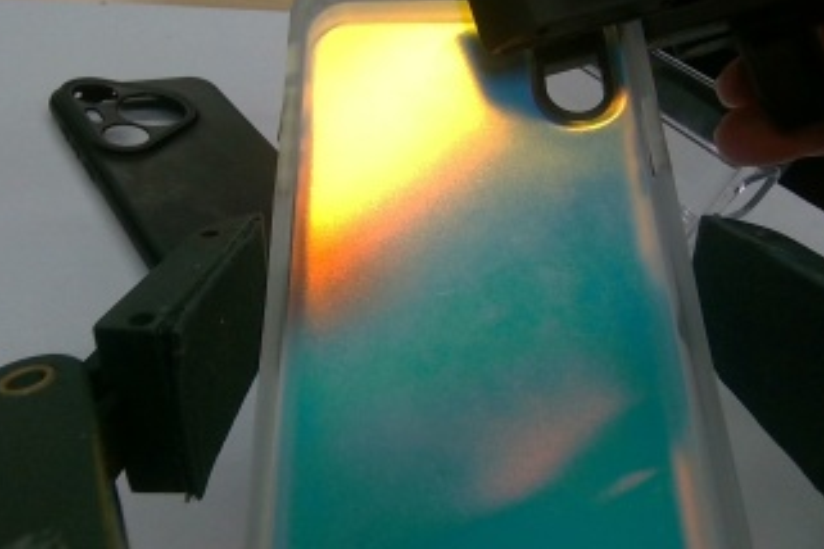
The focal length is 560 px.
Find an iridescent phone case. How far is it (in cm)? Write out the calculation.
Position in the image: (491, 414)
Edge pixels: (270, 259), (686, 259)
Size in the image = 686 - 270 = 416 px
Real size ≈ 6.7 cm
Distance from the camera = focal length × real size / size in the image = 560 × 6.7 / 416 = 9.0 cm
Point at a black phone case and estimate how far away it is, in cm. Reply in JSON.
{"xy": [178, 157], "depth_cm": 23.7}
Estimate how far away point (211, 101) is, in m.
0.28
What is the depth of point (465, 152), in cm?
9.8
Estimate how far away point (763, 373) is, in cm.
8.1
